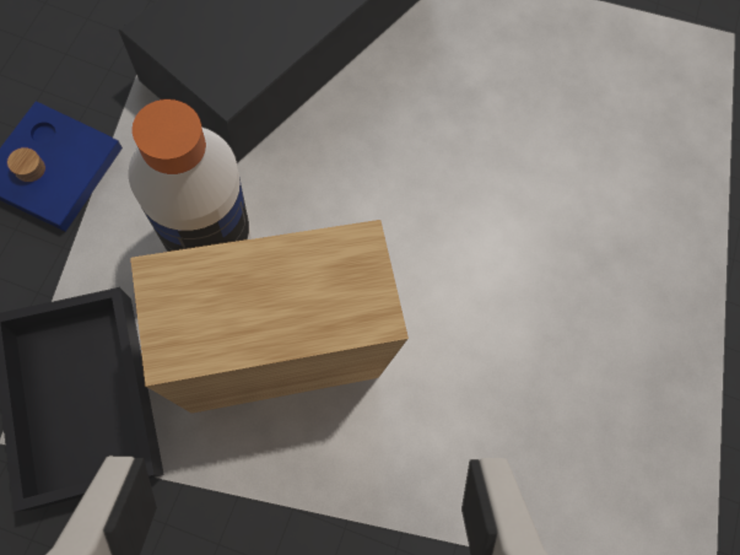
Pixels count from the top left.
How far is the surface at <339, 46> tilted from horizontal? 90 deg
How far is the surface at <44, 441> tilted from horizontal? 0 deg
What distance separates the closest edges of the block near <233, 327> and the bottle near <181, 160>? 2.4cm
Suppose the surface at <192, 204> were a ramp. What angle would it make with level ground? 59 deg
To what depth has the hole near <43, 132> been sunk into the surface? 0.4cm
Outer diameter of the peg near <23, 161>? 1.8cm
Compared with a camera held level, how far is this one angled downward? 69 deg
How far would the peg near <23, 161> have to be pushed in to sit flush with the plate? 0.9cm
